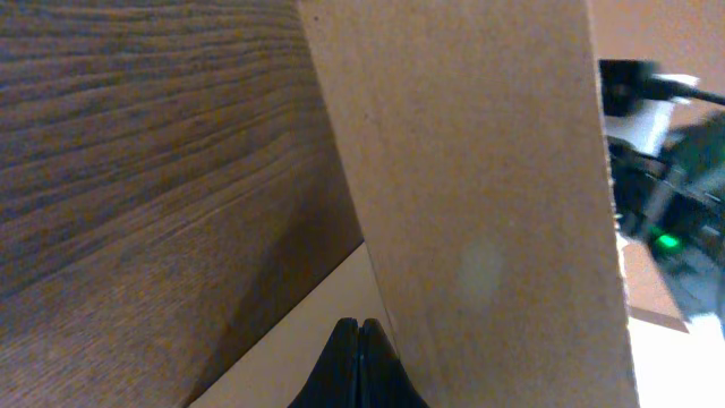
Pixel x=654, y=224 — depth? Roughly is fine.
around 27 centimeters

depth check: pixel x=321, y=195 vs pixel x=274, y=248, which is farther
pixel x=321, y=195

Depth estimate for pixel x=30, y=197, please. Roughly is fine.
around 7 centimeters

